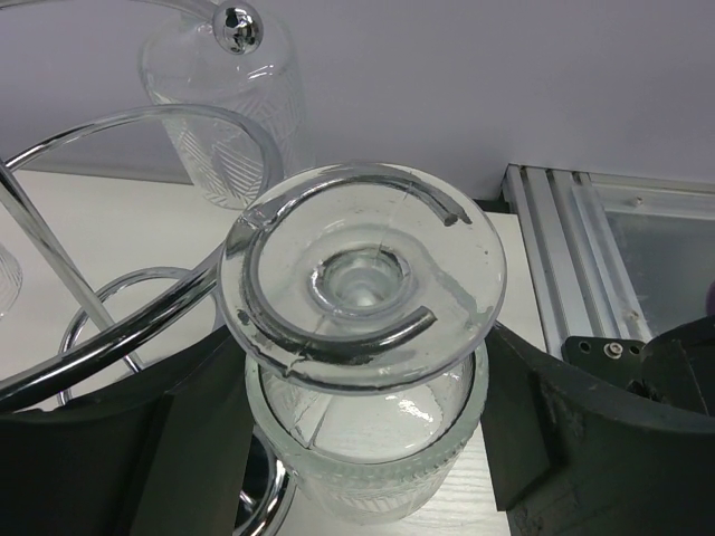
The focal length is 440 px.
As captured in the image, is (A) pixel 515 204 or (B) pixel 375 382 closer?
(B) pixel 375 382

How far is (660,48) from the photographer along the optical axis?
0.368 m

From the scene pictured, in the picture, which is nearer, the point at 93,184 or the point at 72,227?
the point at 72,227

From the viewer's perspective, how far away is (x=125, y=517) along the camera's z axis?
70mm

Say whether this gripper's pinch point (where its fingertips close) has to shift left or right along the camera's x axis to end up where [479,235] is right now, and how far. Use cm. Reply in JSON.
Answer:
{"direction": "right", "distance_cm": 2.3}

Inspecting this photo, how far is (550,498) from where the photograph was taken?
82mm

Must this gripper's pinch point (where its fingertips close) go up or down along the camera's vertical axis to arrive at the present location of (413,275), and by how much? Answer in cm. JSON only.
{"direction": "up", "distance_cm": 1.8}

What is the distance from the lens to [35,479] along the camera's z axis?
0.052 meters

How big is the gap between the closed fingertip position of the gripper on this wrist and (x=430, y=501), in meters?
0.184

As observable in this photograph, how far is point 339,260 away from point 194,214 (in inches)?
14.09

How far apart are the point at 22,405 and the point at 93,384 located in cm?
28.0

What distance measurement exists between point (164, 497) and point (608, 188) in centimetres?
51.0

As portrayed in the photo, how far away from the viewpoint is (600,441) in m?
0.064

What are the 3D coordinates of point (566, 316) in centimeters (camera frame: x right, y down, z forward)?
(17.1, 4.0, 36.5)

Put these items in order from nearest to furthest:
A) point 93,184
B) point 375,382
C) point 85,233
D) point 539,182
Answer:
point 375,382 < point 85,233 < point 93,184 < point 539,182

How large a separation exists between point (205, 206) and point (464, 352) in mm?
388

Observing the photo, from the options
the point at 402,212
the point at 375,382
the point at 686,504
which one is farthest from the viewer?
the point at 402,212

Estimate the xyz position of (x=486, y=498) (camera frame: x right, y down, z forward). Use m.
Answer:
(0.079, 0.148, 0.278)

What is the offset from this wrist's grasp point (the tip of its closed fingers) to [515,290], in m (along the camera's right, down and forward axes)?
(0.132, 0.000, 0.232)

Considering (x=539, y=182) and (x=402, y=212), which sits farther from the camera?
(x=539, y=182)

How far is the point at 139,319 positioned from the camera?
0.251 feet

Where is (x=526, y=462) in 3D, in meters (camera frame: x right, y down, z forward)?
(0.036, 0.042, 0.095)

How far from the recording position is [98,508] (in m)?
0.063

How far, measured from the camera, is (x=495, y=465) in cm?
11.8

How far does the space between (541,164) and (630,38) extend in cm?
14.3

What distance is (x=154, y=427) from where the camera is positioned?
0.074 metres
